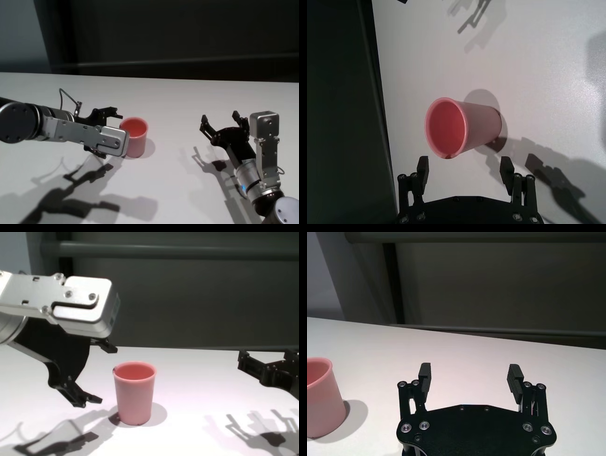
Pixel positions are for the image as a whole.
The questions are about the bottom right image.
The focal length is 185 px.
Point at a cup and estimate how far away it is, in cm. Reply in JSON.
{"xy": [321, 399], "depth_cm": 20.4}
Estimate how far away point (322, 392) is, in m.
0.202
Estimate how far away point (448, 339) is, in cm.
44.5
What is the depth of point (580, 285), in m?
0.791
